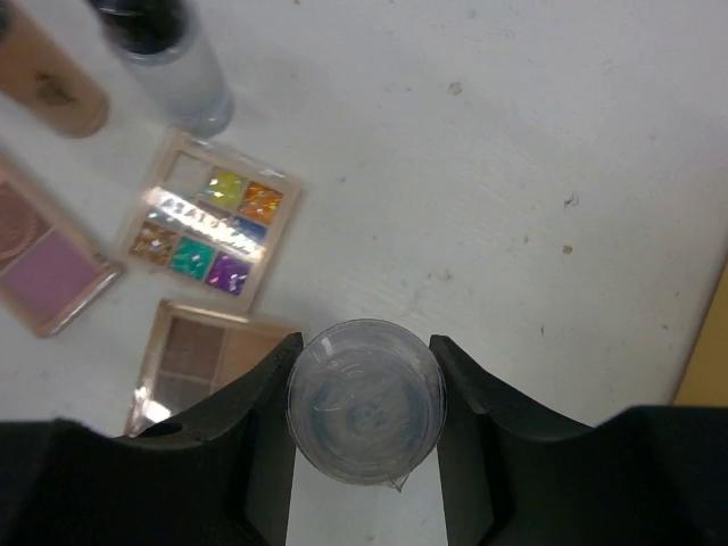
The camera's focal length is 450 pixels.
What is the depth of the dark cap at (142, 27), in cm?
14.2
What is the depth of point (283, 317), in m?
0.221
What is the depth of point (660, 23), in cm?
26.6
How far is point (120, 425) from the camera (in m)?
0.208
